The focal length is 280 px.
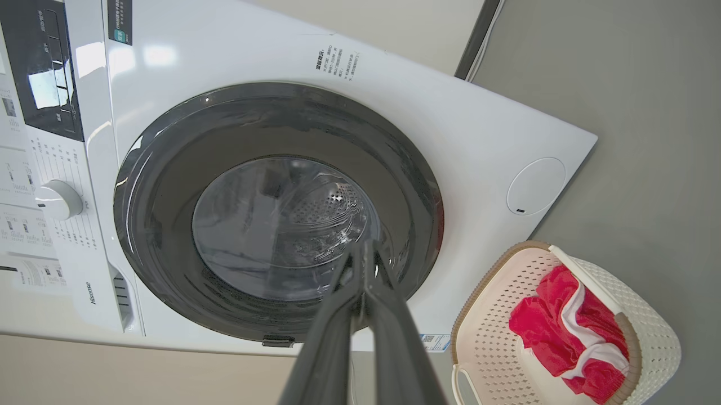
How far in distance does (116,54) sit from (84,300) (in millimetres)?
482

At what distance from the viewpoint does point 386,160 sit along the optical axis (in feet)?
1.305

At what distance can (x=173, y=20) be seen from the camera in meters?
0.305

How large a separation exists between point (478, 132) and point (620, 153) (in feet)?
0.809

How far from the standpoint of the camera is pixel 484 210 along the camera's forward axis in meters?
0.505

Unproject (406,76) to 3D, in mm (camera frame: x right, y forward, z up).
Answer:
(61, 368, 200)

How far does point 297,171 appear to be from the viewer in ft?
1.462

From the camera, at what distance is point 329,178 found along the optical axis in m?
0.455

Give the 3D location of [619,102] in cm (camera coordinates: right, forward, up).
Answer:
(43.8, 45.1, 21.0)

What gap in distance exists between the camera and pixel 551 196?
503 millimetres

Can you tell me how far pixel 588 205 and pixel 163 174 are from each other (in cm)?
67.9

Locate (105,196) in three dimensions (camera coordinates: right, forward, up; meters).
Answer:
(-0.390, 0.410, 0.045)

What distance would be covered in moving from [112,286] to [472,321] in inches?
27.13

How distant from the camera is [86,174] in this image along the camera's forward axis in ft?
1.289

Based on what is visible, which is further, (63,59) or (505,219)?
(505,219)

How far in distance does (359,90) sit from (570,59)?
1.658 feet

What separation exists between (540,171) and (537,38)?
0.422 metres

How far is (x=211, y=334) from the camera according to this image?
60.3 cm

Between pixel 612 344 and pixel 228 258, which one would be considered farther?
pixel 228 258

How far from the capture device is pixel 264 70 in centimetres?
34.2

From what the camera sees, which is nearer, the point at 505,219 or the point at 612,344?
the point at 612,344
